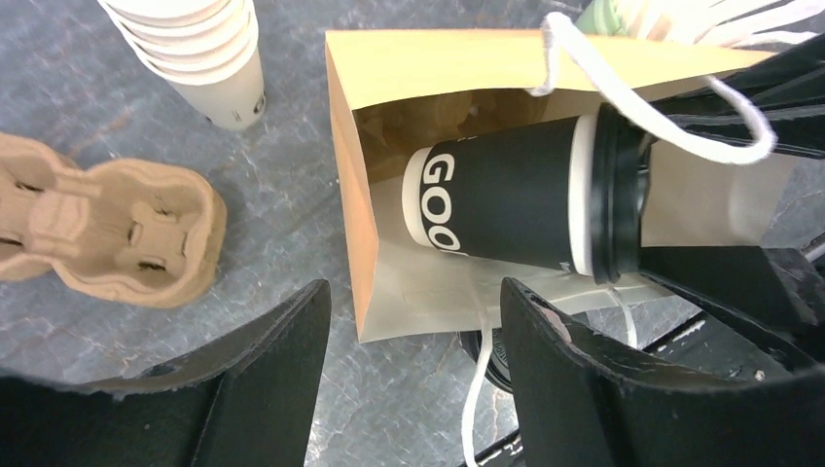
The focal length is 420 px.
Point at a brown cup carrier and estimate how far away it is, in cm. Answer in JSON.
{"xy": [119, 223], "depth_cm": 33.4}
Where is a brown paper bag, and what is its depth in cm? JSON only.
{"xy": [422, 289], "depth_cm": 23.7}
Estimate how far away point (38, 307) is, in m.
0.352
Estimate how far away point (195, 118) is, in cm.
40.4
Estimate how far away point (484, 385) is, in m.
0.401
